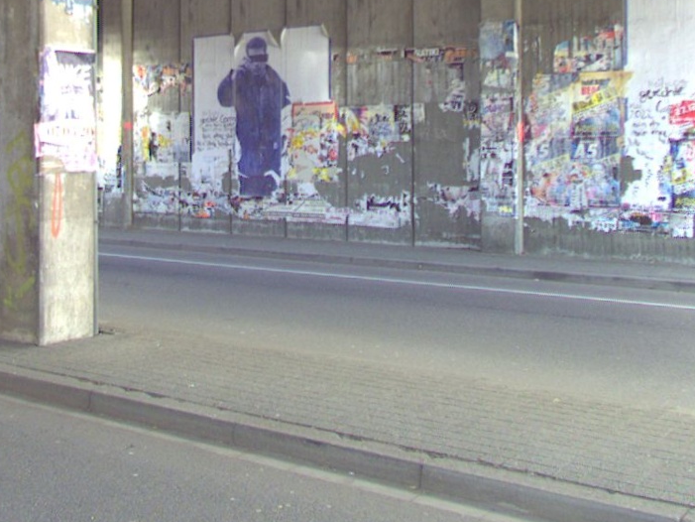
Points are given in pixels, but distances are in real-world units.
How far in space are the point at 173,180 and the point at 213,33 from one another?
8.32 feet

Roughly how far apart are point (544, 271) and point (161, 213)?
23.6 feet

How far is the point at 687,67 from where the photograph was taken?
12370 millimetres

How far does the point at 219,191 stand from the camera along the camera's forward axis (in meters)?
16.2

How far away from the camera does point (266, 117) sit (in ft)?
51.2

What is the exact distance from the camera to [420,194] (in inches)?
566

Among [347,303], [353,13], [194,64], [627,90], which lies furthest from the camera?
[194,64]

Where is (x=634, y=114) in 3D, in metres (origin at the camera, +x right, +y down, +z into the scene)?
(3.45, -1.77, 12.75)

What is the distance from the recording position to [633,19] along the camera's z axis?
1261 centimetres

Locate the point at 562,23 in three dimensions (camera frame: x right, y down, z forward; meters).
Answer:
(2.72, -2.98, 13.05)

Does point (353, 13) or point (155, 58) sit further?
point (155, 58)

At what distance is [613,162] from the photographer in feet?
42.4

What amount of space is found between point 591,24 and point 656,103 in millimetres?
1239

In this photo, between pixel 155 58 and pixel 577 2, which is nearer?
pixel 577 2

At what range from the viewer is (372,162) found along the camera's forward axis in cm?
1468

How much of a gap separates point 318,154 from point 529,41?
3.59 meters

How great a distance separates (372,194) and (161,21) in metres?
4.95

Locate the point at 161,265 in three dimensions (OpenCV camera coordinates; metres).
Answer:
(-2.46, 0.08, 12.99)

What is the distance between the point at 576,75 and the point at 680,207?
1978 mm

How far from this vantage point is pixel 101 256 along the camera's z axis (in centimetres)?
700

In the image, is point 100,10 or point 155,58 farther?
point 155,58

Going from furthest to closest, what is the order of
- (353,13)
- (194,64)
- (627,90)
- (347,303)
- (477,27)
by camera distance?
1. (194,64)
2. (353,13)
3. (477,27)
4. (627,90)
5. (347,303)

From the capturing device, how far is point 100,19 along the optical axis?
266 inches
